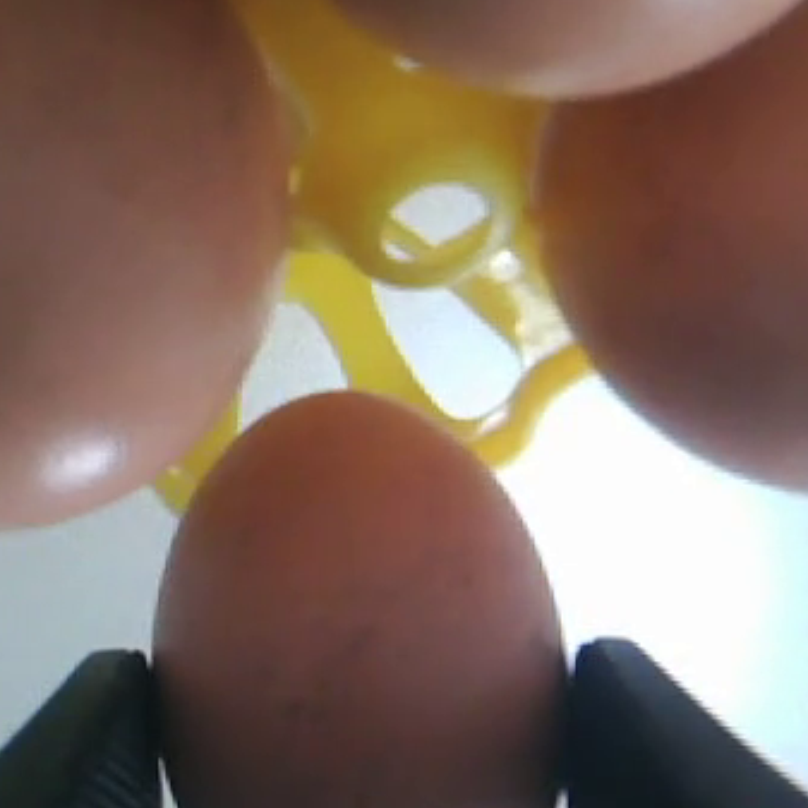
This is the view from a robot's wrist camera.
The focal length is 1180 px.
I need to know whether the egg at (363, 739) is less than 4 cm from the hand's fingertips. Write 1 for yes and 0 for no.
1
